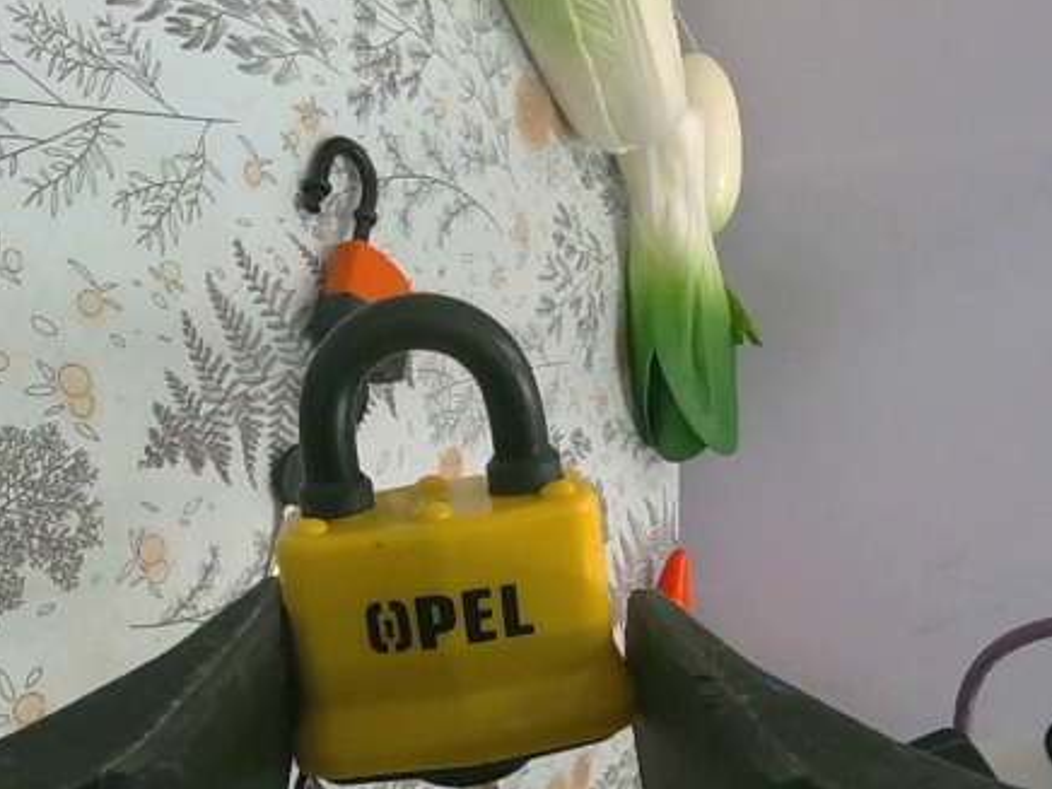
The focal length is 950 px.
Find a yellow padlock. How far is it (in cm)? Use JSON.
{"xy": [447, 604], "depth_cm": 12.5}
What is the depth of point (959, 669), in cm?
69.2
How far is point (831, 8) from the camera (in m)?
0.694
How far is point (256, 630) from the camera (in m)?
0.120
